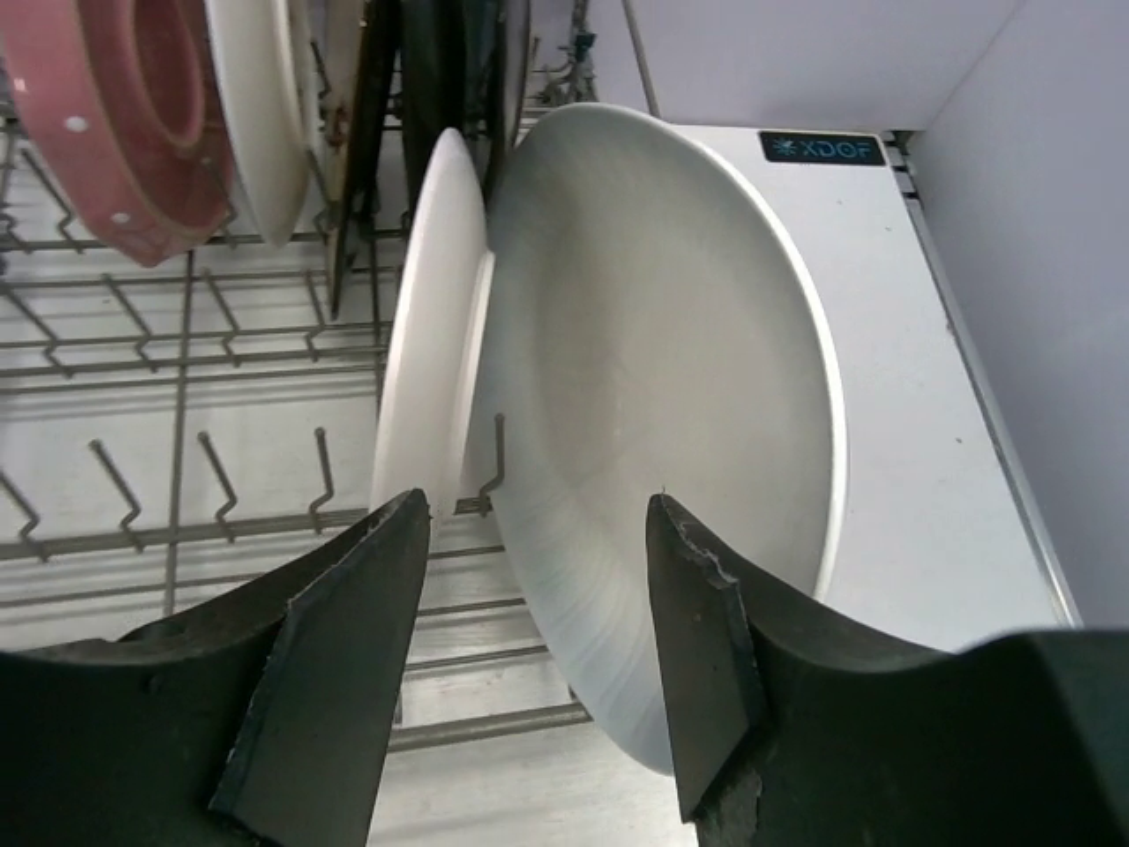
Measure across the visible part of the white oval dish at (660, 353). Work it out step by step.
True span ~ 17.6 cm
Opposite edges: (628, 752), (689, 141)
Apparent span = sqrt((689 - 628)**2 + (752 - 141)**2) = 614 px
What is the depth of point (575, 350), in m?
0.317
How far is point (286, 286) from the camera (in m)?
0.445
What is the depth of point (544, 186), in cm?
31.3
